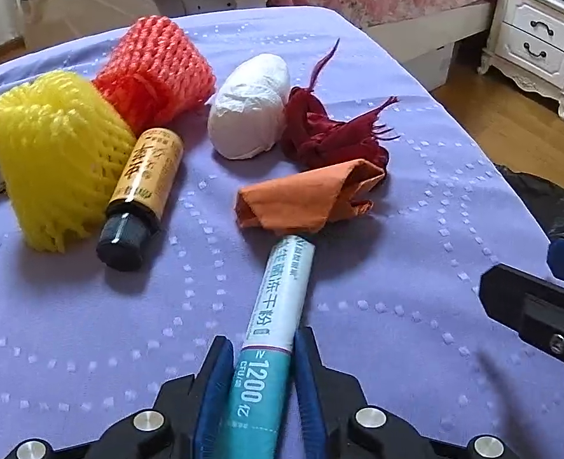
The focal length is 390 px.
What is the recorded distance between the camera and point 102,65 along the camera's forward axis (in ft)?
0.960

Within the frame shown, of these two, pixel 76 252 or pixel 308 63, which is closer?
pixel 76 252

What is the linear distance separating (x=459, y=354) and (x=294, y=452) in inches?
2.63

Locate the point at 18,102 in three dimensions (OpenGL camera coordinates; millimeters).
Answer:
(-105, 53, -126)

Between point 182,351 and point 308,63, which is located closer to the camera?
point 182,351

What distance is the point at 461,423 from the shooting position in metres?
0.106

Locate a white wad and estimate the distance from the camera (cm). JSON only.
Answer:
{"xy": [251, 114], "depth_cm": 17.9}

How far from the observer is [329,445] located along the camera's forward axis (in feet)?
0.234

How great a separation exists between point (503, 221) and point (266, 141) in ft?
0.406

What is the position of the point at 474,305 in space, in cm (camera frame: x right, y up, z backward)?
(7.5, -2.9, -13.7)

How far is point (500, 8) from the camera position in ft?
4.818

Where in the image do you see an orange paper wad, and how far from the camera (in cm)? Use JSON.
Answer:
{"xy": [308, 201], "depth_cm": 14.4}

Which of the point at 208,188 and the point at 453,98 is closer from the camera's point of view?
the point at 208,188

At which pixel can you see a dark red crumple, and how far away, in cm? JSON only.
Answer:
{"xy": [332, 134], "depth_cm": 17.2}

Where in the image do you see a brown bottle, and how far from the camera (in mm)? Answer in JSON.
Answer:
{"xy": [142, 184], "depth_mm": 152}

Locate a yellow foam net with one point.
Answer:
[59, 159]

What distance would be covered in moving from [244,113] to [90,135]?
72mm

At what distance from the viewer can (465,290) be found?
141 millimetres

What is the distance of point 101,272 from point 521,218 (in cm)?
19.7

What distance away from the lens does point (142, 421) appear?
0.072m

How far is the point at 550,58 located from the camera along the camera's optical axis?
1.421 m

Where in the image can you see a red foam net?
(155, 75)

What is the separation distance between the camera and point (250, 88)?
0.592 ft
